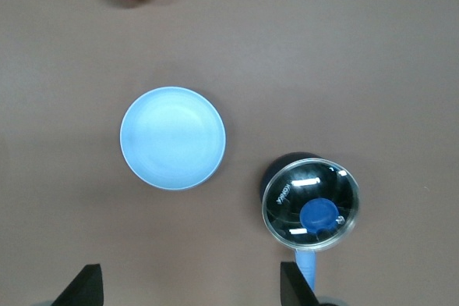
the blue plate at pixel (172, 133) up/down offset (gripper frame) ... up by 58 millimeters
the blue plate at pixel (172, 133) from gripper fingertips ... 448 millimeters
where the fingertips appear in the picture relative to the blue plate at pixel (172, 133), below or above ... below
